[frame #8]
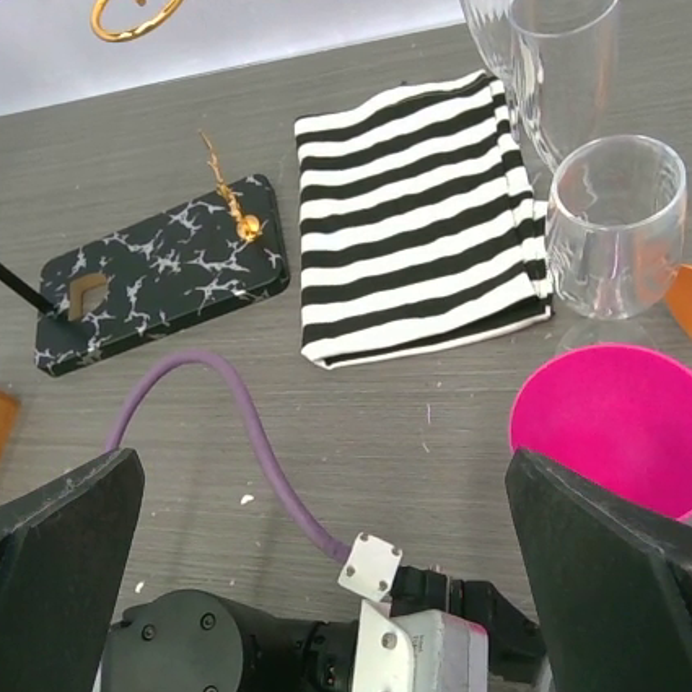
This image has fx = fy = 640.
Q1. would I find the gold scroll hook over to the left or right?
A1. Left

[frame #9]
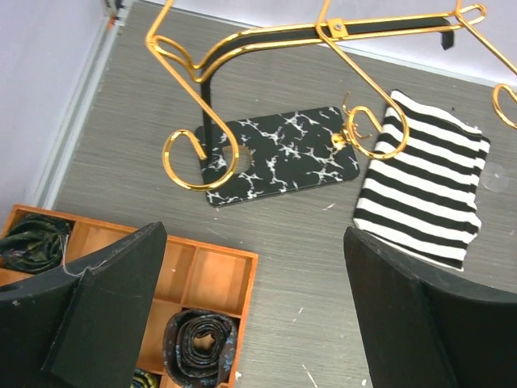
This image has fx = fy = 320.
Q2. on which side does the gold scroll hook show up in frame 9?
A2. Right

